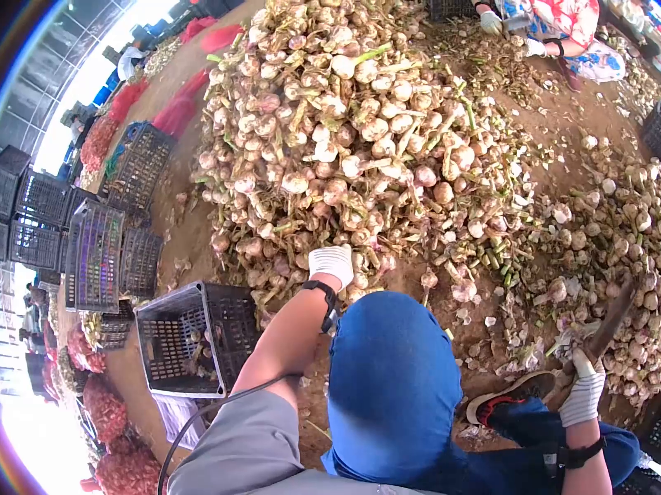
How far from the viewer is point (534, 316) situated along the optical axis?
482 mm

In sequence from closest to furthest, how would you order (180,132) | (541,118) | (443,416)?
(443,416), (541,118), (180,132)

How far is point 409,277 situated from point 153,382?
863mm

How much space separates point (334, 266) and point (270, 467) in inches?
15.16

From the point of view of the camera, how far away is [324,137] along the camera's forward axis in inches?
21.74

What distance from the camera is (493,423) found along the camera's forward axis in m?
0.378

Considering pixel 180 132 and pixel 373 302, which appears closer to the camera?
pixel 373 302

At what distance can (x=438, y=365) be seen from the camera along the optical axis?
226mm

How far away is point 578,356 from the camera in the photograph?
20.5cm

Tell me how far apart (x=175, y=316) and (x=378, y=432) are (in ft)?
2.841

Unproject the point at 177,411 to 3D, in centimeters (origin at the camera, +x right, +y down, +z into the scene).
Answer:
(-49.1, 48.9, 55.1)

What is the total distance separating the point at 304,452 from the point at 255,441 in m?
0.675

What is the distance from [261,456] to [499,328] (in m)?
0.608

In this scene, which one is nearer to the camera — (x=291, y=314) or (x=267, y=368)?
(x=267, y=368)

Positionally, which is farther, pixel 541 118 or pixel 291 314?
pixel 541 118

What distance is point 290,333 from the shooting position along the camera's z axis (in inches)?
12.56

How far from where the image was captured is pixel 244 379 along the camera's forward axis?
0.851 feet

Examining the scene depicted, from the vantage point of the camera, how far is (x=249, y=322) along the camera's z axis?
2.281 feet

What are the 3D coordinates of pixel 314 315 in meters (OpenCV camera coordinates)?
(-0.026, 0.104, 0.378)

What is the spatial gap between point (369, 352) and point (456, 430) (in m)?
0.525

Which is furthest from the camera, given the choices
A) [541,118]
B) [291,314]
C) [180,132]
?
[180,132]

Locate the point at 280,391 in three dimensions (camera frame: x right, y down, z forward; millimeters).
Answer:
(-60, 159, 247)

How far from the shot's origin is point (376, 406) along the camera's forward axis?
21.3 cm
